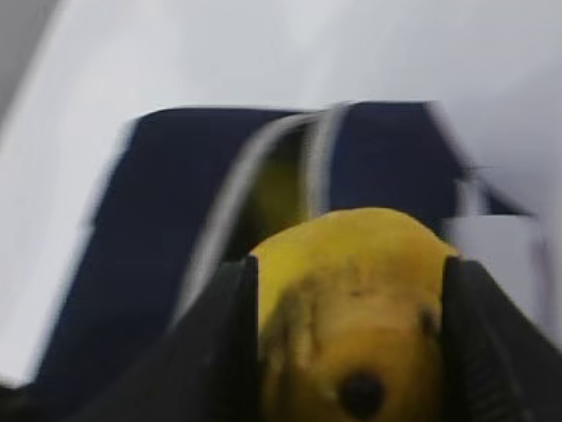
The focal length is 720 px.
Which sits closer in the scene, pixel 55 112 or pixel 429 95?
pixel 429 95

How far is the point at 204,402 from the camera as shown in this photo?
8.1 centimetres

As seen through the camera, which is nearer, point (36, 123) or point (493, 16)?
point (493, 16)

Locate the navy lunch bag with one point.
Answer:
(174, 229)

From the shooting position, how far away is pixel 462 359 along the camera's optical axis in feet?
0.321

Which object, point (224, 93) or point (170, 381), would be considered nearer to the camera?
point (170, 381)

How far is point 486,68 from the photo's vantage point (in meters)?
0.436

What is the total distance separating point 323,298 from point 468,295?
0.067ft

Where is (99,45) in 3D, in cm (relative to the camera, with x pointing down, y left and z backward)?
(-14.4, 15.6, -63.7)

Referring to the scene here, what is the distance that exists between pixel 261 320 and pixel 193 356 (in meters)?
0.021

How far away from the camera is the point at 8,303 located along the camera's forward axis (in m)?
0.634

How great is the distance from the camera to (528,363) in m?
0.084

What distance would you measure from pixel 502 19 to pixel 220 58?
8.69 inches

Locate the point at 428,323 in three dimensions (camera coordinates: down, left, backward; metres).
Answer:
(0.016, -0.022, -0.106)

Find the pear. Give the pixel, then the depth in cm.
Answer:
[347,368], 9.7 cm

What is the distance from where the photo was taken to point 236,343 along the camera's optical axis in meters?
0.097

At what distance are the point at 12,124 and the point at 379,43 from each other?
36.7 cm

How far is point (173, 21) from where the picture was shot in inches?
23.35

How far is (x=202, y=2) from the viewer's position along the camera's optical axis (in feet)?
1.895
